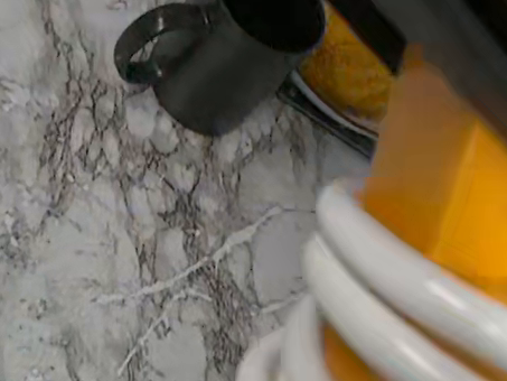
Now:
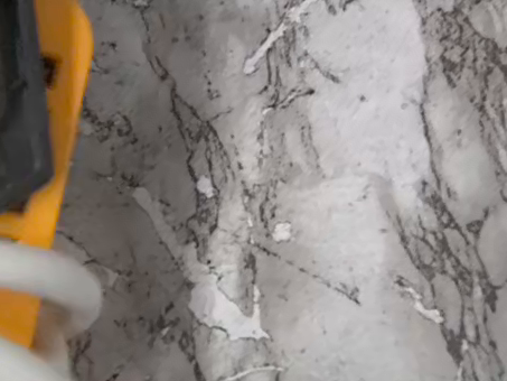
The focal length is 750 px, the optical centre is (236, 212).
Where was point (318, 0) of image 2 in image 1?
[152, 331]
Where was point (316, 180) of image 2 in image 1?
out of view
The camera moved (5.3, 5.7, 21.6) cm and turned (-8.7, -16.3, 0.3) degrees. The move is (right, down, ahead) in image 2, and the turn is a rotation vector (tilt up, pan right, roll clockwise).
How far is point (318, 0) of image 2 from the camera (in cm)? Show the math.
Same point in image 1: (152, 331)
Lens distortion: small, but non-square pixels can throw off triangulation
Depth by eye ≈ 22.5 cm
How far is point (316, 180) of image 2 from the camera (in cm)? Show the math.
Same point in image 1: out of view, so can't triangulate
Depth by eye ≈ 21.0 cm
